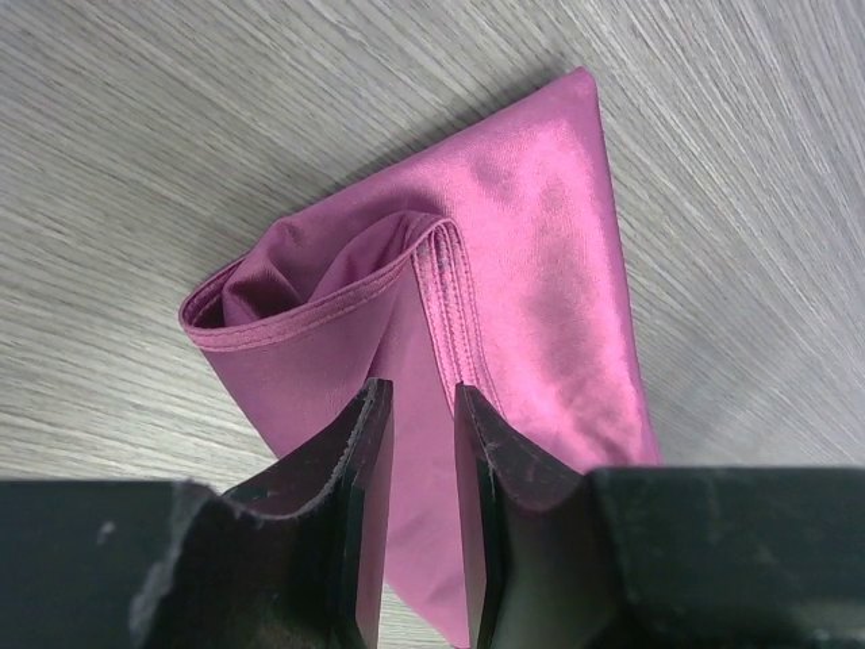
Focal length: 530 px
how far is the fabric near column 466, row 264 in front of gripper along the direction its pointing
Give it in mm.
Approximately 61 millimetres.
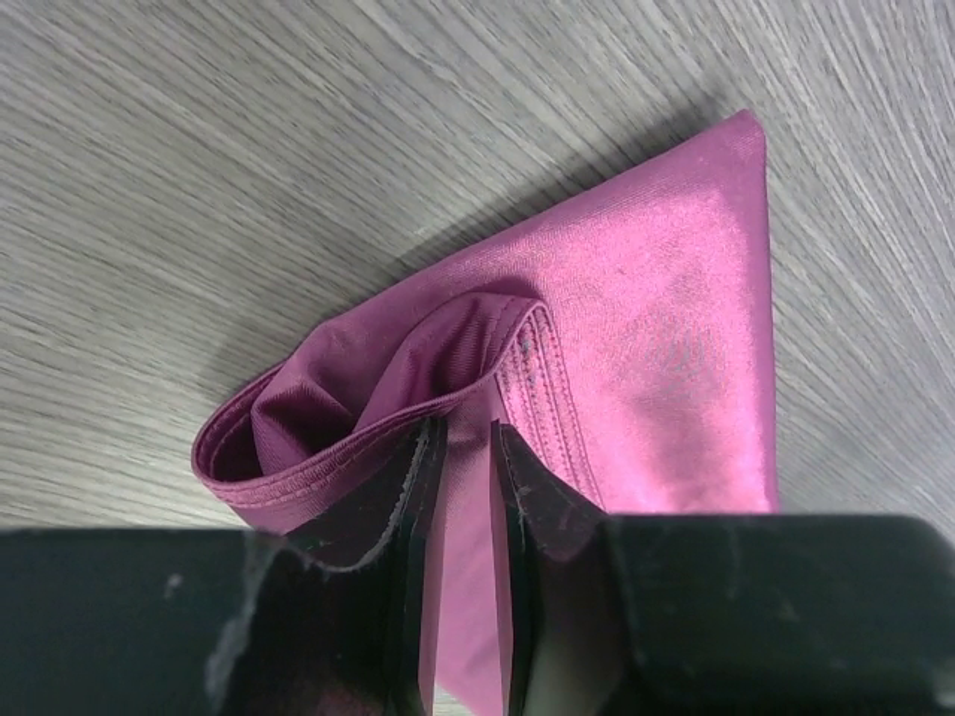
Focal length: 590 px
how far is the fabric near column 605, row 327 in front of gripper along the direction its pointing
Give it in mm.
Approximately 31 millimetres.
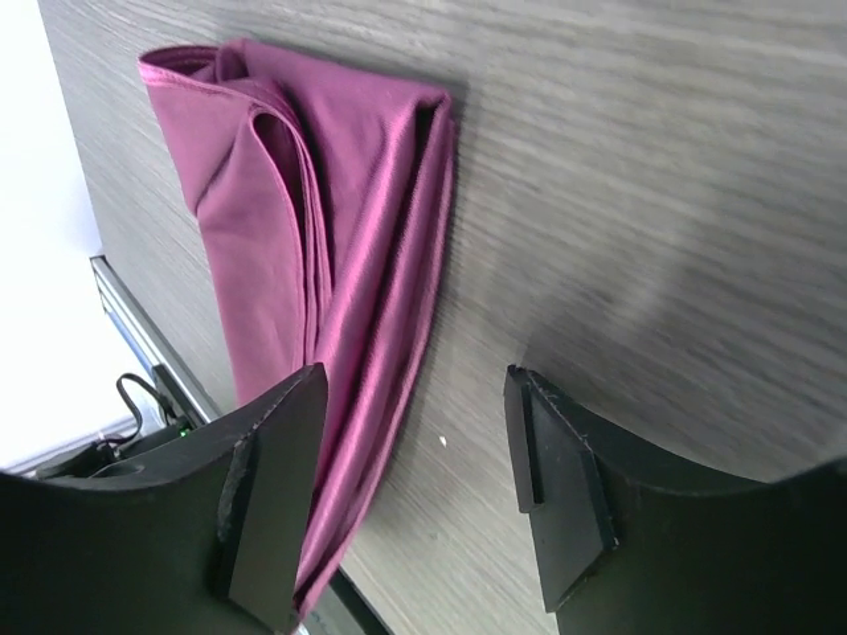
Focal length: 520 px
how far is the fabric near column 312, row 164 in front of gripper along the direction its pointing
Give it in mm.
Approximately 71 millimetres.
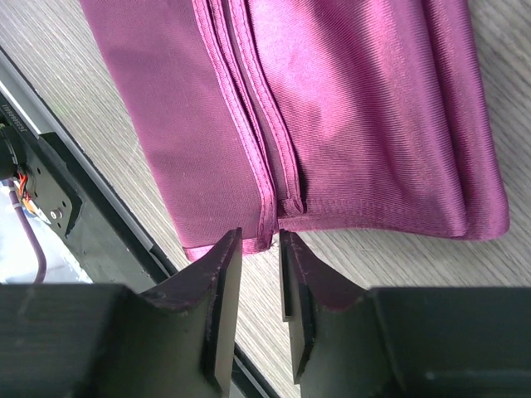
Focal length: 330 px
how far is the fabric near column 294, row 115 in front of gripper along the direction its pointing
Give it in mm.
Approximately 31 millimetres.
